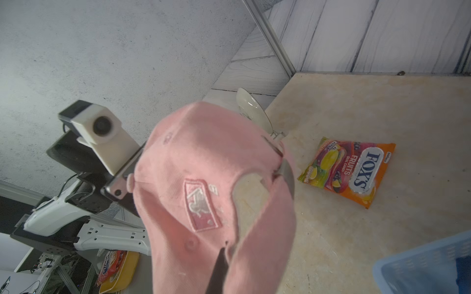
From where this photo was taken, how far away is the candy bag near (347, 167)? Report lengths in meters. Round it. Answer: 0.35 meters
State whether the candy bag near (347, 167) appears left or right of the gripper. Answer: right
